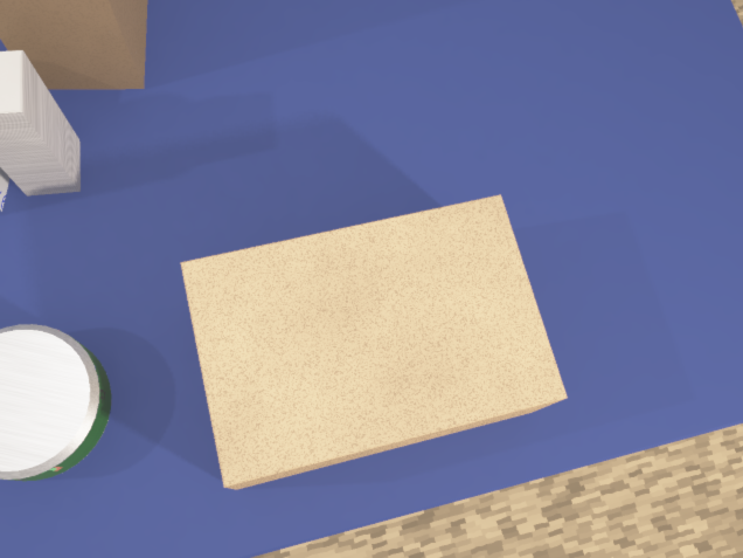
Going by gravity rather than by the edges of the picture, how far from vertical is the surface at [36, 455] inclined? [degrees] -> 90°
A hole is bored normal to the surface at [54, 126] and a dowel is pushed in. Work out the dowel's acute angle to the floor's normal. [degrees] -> 90°
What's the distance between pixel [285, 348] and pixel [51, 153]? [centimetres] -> 18.0cm
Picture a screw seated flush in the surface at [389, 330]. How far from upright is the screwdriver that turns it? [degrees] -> 0°
